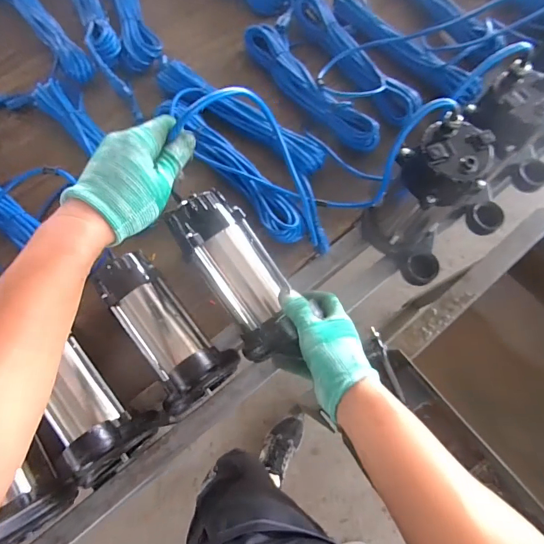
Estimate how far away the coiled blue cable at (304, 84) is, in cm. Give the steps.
Opposite edges: (245, 30), (374, 148)
True span ≈ 32.9 cm
Span in pixels = sqrt((374 - 245)^2 + (148 - 30)^2) = 175 px
Focal length ≈ 380 px
Distance = focal length * true span / span in pixels = 380 * 32.9 / 175 = 71.4 cm
